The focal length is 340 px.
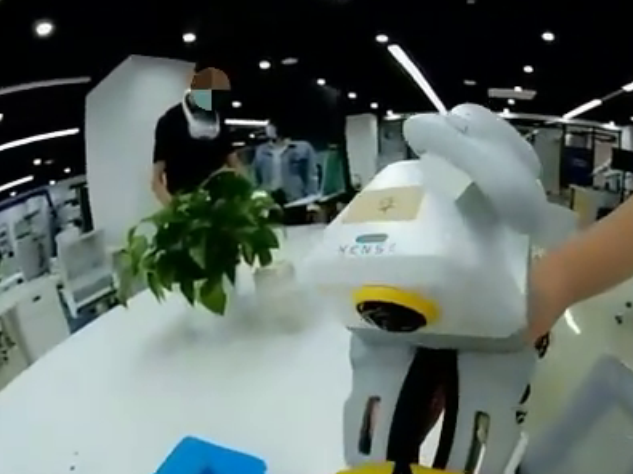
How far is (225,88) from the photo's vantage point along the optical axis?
157.3 centimetres

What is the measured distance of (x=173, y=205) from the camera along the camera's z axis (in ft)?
2.25

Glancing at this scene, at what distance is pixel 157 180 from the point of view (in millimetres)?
1452

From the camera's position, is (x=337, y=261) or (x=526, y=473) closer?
(x=337, y=261)

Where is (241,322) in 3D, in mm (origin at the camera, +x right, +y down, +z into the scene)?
(-177, 186, 743)

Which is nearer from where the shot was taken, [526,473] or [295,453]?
[526,473]

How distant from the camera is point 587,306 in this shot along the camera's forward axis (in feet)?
6.29

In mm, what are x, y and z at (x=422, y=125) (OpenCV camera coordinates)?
(31, -36, 100)

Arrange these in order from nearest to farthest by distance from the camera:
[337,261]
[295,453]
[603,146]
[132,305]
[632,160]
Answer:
[337,261] → [295,453] → [132,305] → [632,160] → [603,146]

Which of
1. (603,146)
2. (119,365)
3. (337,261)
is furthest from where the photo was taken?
(603,146)

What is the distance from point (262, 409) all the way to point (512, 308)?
0.44 metres

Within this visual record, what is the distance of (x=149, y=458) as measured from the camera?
14.03 inches

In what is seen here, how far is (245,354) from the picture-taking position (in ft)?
1.98

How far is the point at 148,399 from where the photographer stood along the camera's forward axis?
493mm

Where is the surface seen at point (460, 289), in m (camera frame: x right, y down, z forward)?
(0.037, 0.013, 0.081)

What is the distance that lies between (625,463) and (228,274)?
680mm

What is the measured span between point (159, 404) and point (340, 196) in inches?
61.26

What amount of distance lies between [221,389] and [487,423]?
1.607 ft

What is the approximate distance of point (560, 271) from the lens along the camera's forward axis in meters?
0.17

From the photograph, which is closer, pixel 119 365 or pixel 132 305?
pixel 119 365

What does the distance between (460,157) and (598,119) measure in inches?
250.62

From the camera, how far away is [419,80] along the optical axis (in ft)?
14.62

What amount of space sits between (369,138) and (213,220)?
5438 mm
